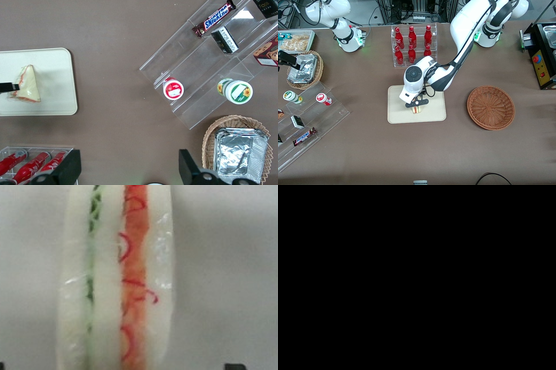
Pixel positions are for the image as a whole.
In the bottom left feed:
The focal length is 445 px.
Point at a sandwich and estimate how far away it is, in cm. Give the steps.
Position in the image: (116, 309)
Opposite edges: (56, 322), (171, 322)
Apparent size = 171 − 56 = 115 px
Physical size ≈ 4.6 cm
Distance from the camera = focal length × physical size ÷ apparent size = 445 × 4.6 ÷ 115 = 17.8 cm
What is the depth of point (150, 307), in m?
0.178
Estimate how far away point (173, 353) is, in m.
0.273
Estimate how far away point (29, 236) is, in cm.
25.2
